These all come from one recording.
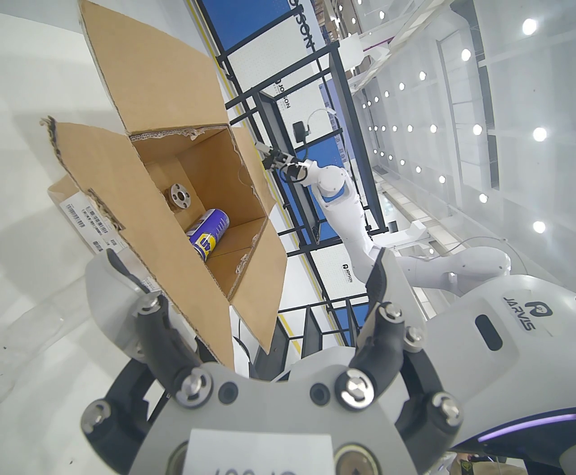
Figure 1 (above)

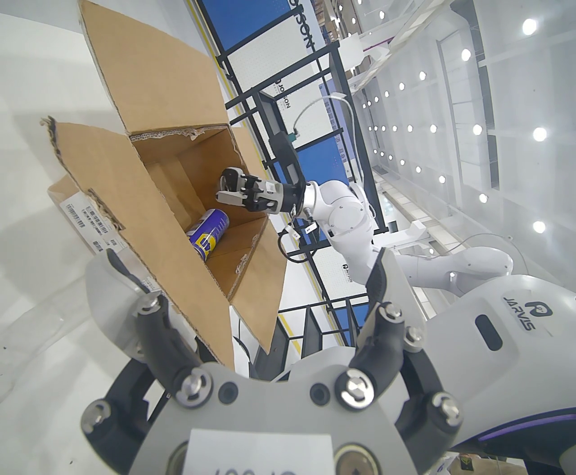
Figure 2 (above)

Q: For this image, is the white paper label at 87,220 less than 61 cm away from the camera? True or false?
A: True.
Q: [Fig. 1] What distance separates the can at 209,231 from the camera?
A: 45 cm.
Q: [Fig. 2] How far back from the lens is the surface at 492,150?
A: 348 cm.
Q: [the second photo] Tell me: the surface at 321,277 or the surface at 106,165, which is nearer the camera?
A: The surface at 106,165.
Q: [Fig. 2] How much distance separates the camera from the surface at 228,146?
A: 48 cm.
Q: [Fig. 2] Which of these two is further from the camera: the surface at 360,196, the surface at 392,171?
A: The surface at 392,171.
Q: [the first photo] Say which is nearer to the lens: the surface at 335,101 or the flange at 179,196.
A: The flange at 179,196.
